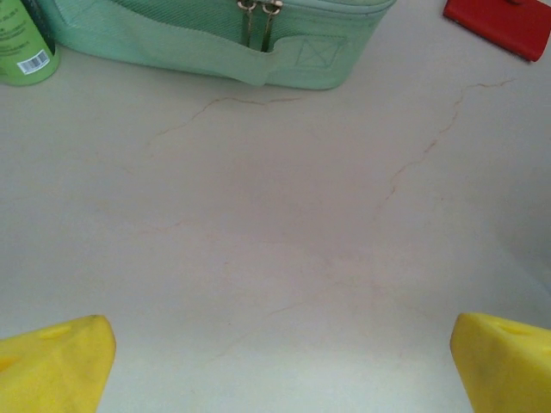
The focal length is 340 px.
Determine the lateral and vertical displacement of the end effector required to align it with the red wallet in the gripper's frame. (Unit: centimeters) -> Right: 24.5 cm, up: 9.0 cm.
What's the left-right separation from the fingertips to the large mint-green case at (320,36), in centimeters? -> Right: 2.7 cm.
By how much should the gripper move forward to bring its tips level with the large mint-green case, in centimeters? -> 18.7 cm.
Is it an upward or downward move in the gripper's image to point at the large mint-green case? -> Up.
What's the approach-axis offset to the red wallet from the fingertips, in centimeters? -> 32.5 cm.
